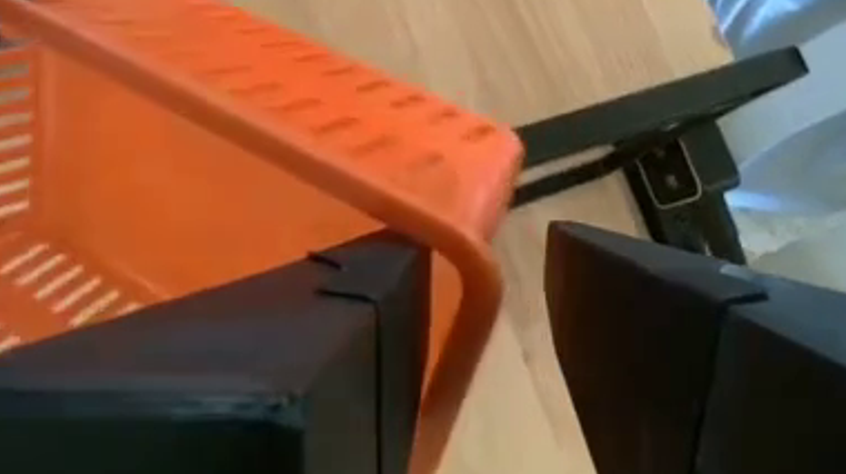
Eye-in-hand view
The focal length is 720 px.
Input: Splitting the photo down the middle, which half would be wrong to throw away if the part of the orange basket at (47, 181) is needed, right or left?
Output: left
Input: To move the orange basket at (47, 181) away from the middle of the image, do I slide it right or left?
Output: left
